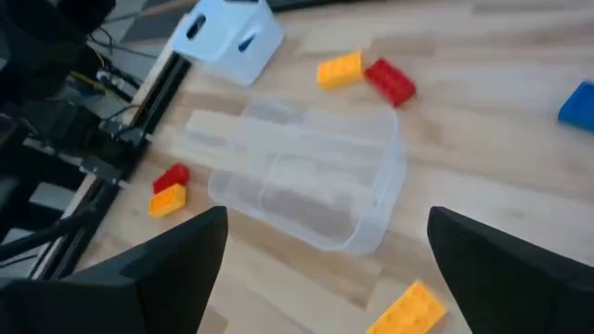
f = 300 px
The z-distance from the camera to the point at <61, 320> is 4.1 centimetres.
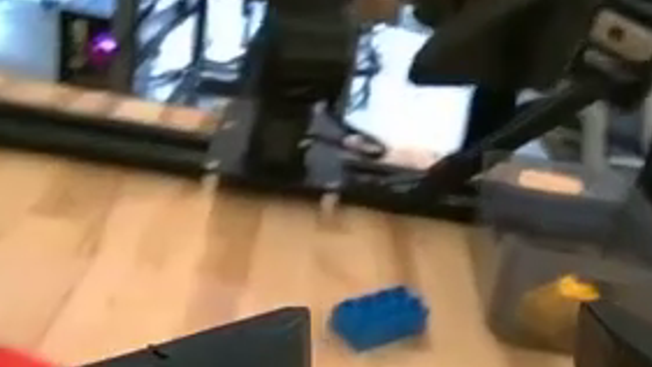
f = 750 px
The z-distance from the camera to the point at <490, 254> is 56.6 centimetres.
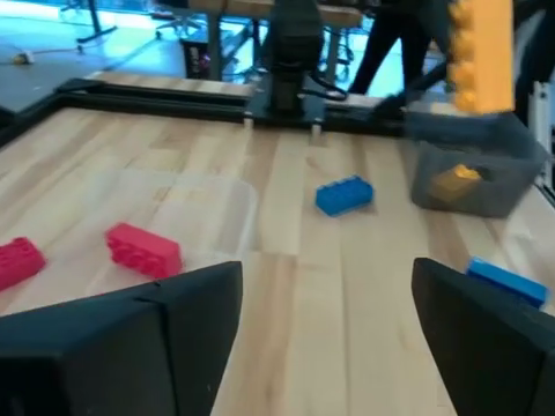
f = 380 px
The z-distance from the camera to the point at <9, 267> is 31.5 centimetres.
